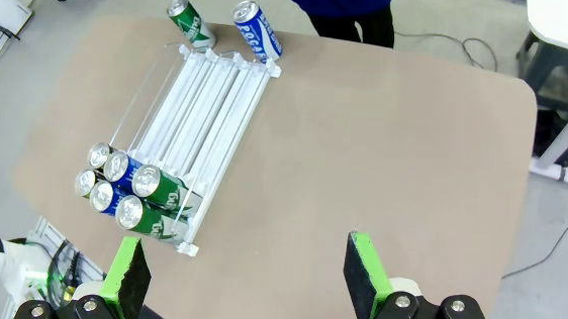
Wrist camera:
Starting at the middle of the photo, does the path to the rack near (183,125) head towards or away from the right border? away from
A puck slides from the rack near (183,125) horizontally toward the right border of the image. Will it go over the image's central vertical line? yes
